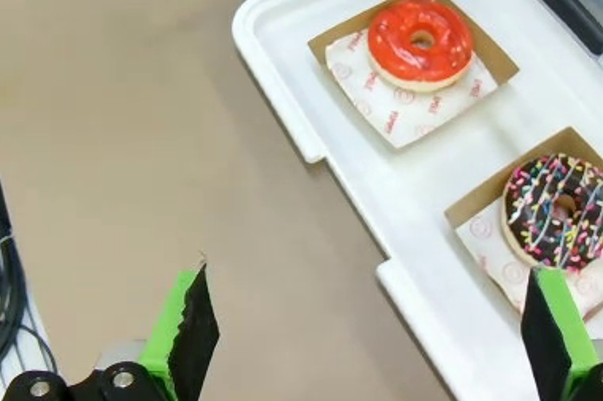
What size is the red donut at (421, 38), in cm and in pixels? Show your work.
Actual span ≈ 9.1 cm
Edge pixels: (368, 46), (472, 46)
Span in the image = 472 − 368 = 104 px
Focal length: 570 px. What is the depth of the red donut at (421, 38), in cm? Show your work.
Distance = focal length × actual span / span in the image = 570 × 9.1 / 104 = 49.9 cm
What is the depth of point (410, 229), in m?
0.441
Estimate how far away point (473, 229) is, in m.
0.426
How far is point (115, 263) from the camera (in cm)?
41.9
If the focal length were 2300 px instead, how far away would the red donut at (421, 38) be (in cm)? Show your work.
Distance = focal length × actual span / span in the image = 2300 × 9.1 / 104 = 201.2 cm
